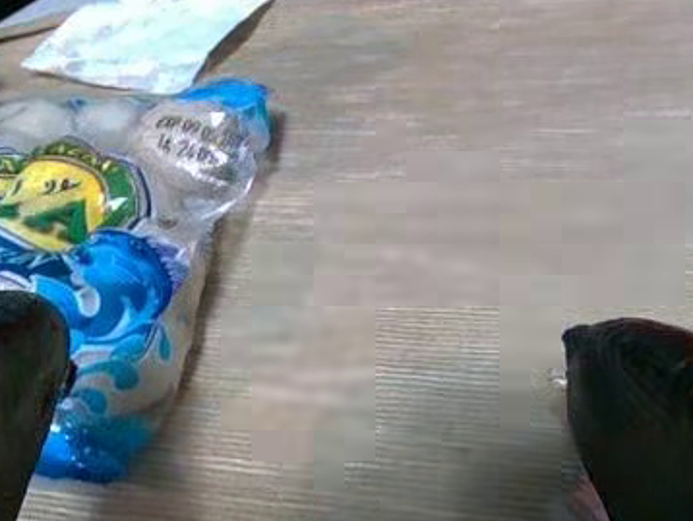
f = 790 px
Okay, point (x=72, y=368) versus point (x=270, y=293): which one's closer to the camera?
Point (x=72, y=368) is the nearer one.
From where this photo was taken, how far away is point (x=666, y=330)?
It's roughly 9.2 centimeters from the lens.
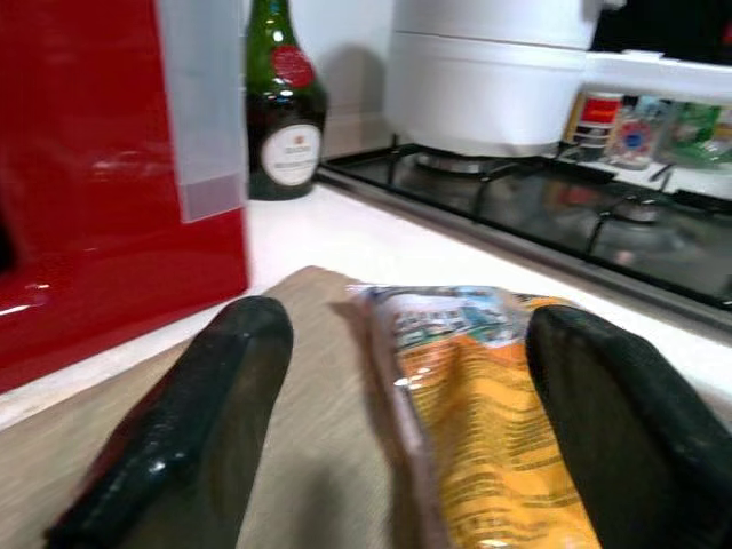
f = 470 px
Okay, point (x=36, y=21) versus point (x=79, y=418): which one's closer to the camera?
Point (x=36, y=21) is the nearer one.
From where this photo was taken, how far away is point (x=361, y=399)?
It's roughly 20.3 centimeters from the lens.
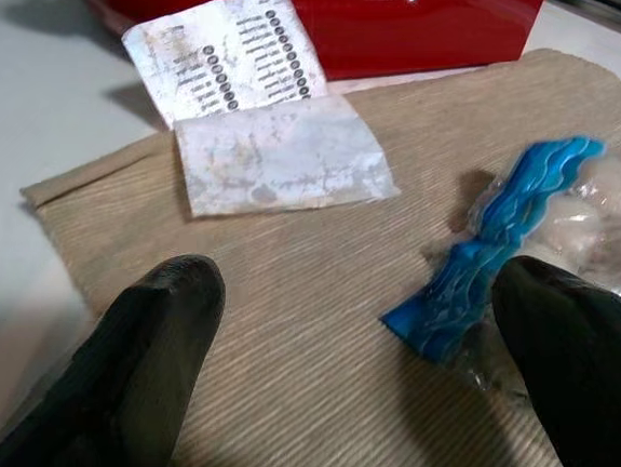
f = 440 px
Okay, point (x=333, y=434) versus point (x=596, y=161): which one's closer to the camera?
Point (x=333, y=434) is the nearer one.
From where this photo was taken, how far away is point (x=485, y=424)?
It's roughly 10.0 centimeters from the lens.
